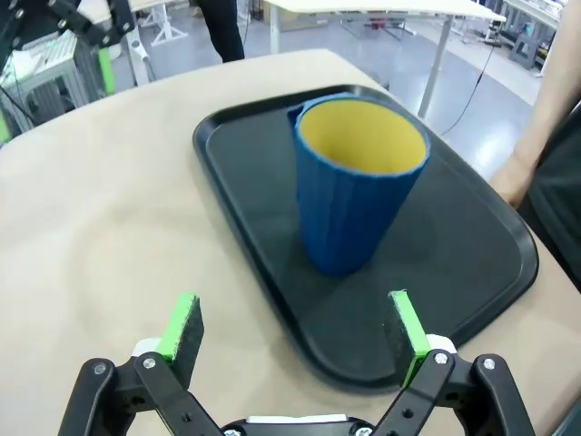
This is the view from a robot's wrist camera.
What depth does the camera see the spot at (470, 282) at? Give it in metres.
It's about 0.255 metres away.
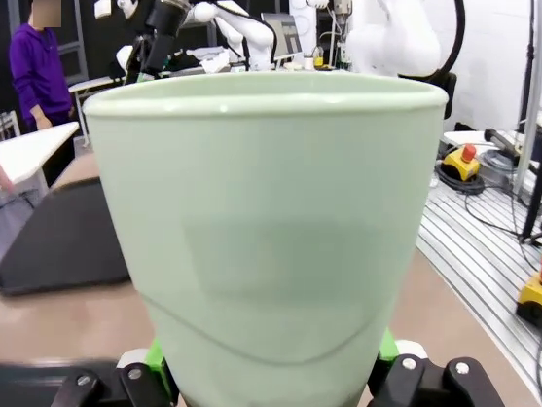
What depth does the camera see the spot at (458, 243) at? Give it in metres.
It's about 0.644 metres away.
